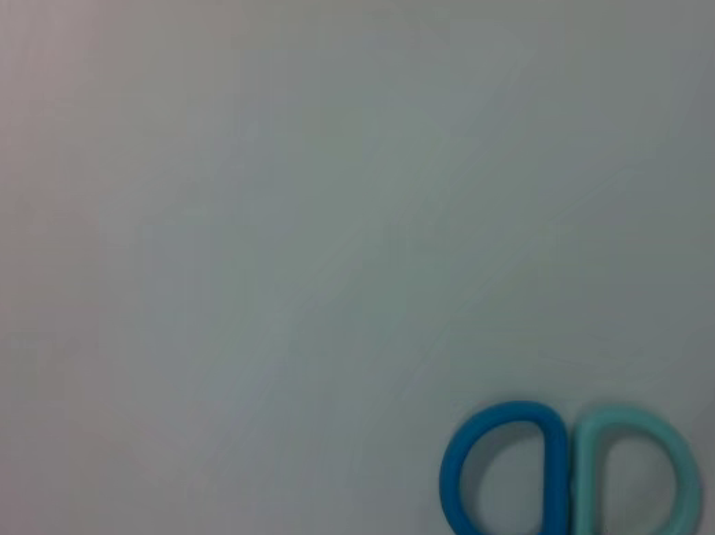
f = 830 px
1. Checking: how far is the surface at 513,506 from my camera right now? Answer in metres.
About 0.179 m
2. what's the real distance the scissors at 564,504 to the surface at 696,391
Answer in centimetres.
About 3.7 cm
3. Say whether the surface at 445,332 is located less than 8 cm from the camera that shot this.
Nope
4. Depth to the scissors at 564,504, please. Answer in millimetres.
About 173 mm
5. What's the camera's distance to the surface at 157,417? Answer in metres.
About 0.185 m
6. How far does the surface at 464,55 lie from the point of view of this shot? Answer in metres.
About 0.183 m
